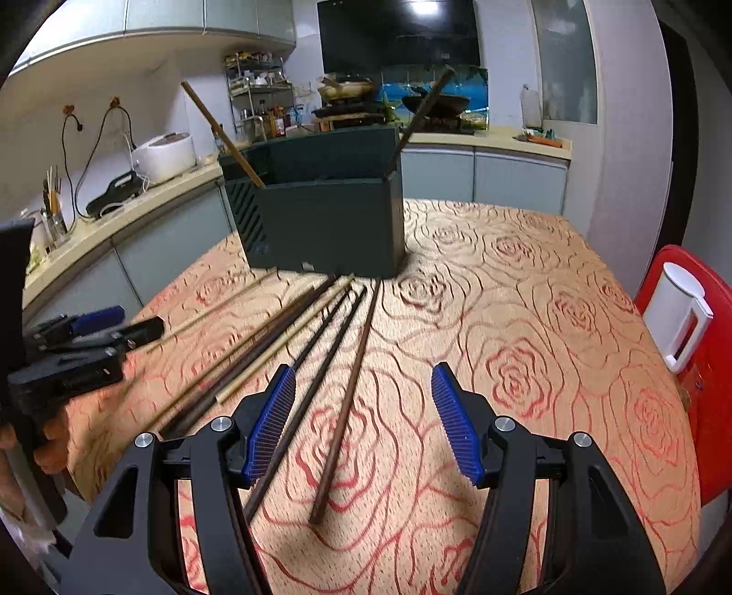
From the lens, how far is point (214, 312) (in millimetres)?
300

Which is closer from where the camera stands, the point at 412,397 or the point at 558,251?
the point at 412,397

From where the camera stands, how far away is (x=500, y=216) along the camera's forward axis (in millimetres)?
451

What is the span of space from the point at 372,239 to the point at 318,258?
76 millimetres

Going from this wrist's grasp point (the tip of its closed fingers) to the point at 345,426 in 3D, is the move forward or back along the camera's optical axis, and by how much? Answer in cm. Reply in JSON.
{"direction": "forward", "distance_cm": 4.9}

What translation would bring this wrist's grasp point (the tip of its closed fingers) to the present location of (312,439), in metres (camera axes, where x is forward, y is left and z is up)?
(0.043, 0.036, -0.057)

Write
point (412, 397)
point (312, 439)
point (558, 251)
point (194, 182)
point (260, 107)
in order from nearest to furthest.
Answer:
point (312, 439) < point (412, 397) < point (558, 251) < point (194, 182) < point (260, 107)

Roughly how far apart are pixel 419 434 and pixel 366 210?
0.206 m

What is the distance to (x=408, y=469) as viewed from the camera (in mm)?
149

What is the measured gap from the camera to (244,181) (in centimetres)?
28.8

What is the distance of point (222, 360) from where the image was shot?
0.770 ft

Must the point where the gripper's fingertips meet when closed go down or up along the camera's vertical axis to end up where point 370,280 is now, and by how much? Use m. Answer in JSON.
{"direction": "up", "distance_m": 0.059}

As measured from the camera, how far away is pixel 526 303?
25.9 centimetres

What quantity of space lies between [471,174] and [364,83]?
0.679 meters

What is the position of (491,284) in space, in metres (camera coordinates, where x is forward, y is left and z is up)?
(0.293, -0.143, 0.018)

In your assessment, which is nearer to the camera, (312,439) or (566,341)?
(312,439)

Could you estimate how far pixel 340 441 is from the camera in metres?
0.168

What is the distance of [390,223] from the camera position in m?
0.279

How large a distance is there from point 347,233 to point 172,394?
9.42 inches

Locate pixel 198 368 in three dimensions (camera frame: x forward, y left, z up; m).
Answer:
(0.229, 0.156, -0.064)

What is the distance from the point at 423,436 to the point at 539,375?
0.107 meters

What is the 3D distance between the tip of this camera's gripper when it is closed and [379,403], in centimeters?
7.3

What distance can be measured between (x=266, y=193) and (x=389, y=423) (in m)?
0.266

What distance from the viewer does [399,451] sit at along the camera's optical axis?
160 mm

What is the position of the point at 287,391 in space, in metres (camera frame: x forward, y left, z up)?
(0.110, 0.032, -0.038)

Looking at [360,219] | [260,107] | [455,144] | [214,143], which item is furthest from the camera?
[260,107]

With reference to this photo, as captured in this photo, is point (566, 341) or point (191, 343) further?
point (191, 343)
